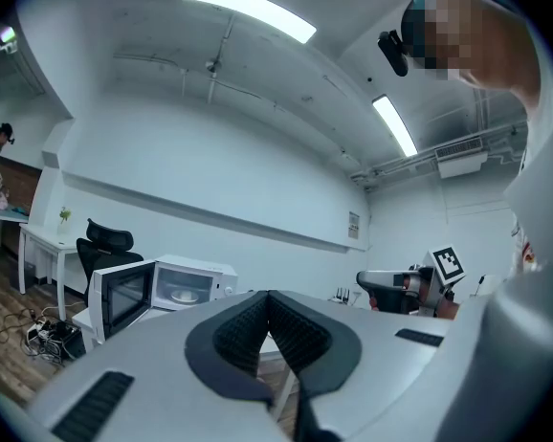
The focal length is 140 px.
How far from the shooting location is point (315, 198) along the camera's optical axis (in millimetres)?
2358

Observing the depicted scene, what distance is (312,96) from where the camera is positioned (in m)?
1.652

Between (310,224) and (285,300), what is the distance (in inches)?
87.16

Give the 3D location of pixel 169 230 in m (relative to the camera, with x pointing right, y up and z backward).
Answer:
(-1.231, -0.107, -1.421)

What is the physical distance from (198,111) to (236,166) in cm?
102.5

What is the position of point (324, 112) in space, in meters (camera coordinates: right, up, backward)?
(0.766, 1.668, -1.874)

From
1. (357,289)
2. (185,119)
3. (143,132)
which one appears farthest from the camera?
(357,289)

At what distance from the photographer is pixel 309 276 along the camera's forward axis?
225.9 centimetres

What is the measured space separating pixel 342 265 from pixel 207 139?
308.9 centimetres

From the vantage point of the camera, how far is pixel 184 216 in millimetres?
1517

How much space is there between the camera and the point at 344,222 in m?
2.693

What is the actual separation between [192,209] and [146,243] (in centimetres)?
68.2

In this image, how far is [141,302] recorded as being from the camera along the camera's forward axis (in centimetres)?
43.0

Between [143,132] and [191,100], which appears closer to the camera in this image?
[143,132]

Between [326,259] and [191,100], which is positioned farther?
[326,259]

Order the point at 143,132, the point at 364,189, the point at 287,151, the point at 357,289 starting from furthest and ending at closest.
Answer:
the point at 364,189, the point at 357,289, the point at 287,151, the point at 143,132

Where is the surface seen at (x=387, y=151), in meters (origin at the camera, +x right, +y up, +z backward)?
(2.165, 1.338, -2.298)

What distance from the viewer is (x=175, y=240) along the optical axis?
144.0cm

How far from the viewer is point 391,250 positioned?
2.554 metres

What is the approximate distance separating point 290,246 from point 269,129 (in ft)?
6.162

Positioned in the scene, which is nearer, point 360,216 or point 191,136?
point 191,136

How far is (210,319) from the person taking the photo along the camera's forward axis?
65 millimetres

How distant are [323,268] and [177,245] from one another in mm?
2271
